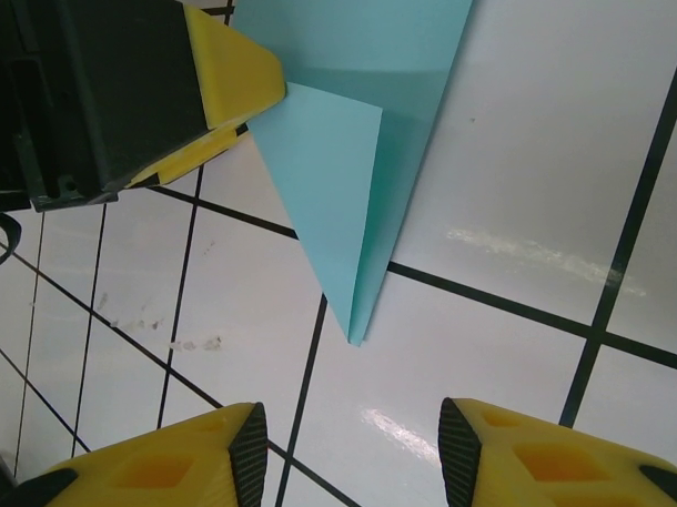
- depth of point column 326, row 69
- Close to 0.186m.
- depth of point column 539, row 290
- Close to 0.137m.
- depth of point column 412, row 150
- Close to 0.163m.
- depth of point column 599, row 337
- Close to 0.127m.
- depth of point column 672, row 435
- Close to 0.117m.
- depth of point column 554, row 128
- Close to 0.135m.
